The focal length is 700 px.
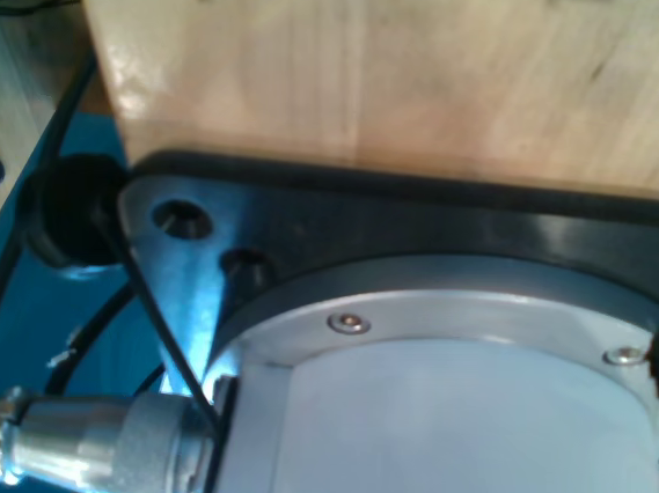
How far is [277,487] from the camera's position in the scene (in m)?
0.131

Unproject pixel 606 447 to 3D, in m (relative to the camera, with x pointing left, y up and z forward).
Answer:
(-0.050, -0.036, 0.129)

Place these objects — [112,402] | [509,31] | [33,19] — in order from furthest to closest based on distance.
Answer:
1. [33,19]
2. [112,402]
3. [509,31]

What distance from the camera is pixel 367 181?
0.132m

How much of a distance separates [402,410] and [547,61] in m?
0.064

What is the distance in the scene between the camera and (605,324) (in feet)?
0.431

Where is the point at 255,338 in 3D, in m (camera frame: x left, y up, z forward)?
(0.015, -0.019, 0.147)

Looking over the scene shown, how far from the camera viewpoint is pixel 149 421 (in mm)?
149

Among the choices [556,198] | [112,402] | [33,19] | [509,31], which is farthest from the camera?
[33,19]

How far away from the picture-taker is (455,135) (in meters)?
0.123

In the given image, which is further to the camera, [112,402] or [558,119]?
[112,402]

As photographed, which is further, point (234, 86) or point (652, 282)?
point (652, 282)

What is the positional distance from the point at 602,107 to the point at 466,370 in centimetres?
5.1

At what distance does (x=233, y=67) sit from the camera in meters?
0.117

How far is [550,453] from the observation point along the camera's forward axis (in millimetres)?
122

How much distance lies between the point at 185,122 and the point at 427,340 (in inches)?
2.40

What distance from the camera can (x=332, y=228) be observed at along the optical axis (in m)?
0.139

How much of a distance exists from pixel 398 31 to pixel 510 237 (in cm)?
4.7

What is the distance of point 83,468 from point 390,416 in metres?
0.067

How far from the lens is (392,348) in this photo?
136mm

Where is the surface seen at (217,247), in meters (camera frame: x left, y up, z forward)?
(0.024, 0.000, 0.150)

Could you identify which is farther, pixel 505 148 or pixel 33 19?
pixel 33 19

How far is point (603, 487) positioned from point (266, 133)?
86mm
